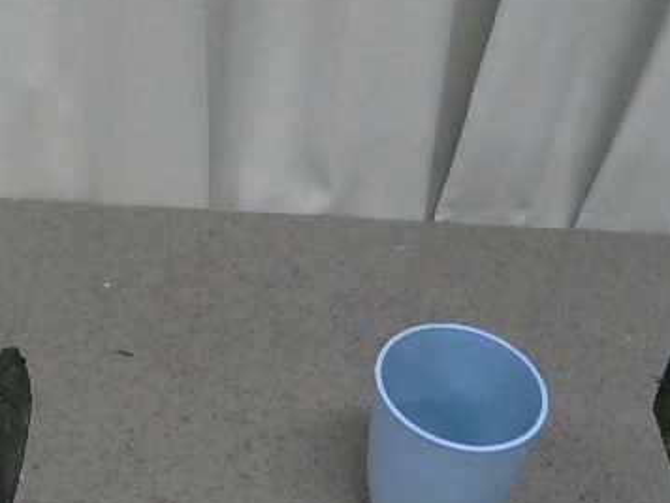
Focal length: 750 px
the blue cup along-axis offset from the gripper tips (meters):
0.217
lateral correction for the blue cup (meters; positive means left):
-0.091
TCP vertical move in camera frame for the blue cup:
down
